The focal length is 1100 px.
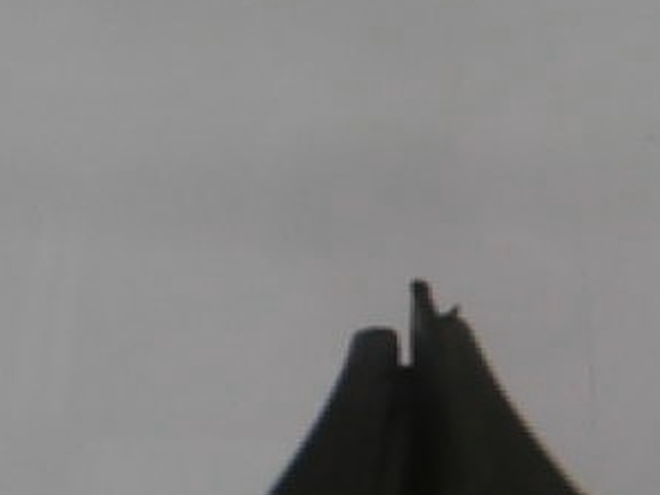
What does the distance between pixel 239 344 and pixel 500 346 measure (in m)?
0.10

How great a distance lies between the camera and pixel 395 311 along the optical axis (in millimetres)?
417

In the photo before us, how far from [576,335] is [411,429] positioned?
33.2cm

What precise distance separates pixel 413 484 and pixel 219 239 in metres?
0.33

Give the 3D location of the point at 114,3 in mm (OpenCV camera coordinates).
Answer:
(-78, -88, 395)

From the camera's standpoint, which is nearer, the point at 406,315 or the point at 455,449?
the point at 455,449

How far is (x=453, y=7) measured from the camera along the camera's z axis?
0.39 m

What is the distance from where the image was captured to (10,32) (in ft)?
1.31

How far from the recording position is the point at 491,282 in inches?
16.18

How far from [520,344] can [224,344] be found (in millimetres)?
112

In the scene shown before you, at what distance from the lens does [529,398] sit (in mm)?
423

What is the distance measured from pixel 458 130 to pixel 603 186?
2.24 inches

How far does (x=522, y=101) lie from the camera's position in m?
0.39

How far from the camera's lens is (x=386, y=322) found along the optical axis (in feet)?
1.37

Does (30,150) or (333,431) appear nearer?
(333,431)

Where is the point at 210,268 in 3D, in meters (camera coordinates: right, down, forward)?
(-0.044, 0.008, 0.418)

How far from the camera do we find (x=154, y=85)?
401 mm

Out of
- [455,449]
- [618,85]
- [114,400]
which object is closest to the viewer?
[455,449]

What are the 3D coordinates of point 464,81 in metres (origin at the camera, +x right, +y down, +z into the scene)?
(0.049, -0.060, 0.391)

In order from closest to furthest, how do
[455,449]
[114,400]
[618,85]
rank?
[455,449], [618,85], [114,400]

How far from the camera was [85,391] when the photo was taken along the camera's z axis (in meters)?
0.44

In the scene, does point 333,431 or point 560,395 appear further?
point 560,395

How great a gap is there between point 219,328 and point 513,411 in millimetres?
337
